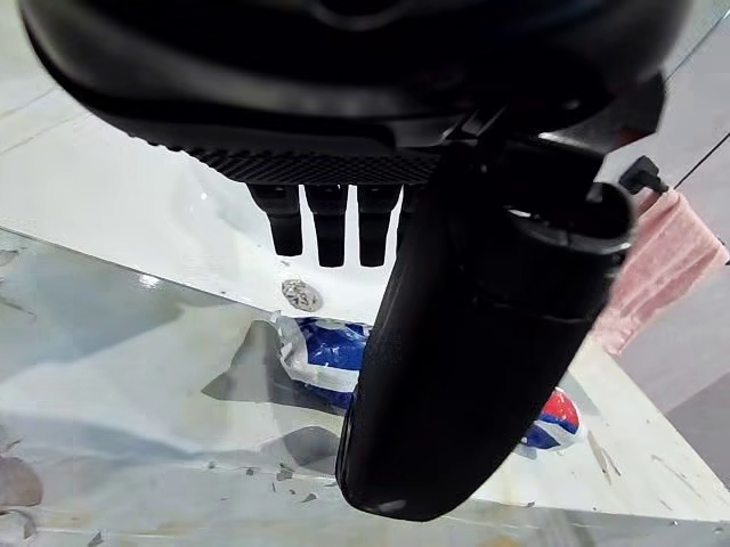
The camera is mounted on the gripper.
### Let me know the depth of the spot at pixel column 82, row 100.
2.0 inches

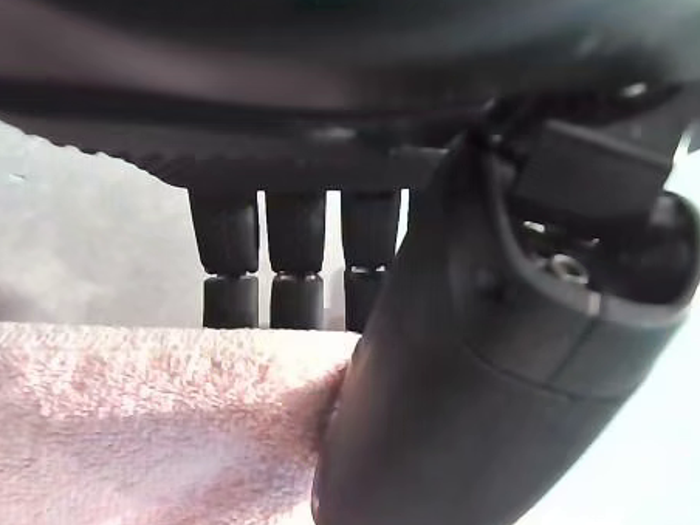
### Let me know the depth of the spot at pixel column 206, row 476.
4.1 inches

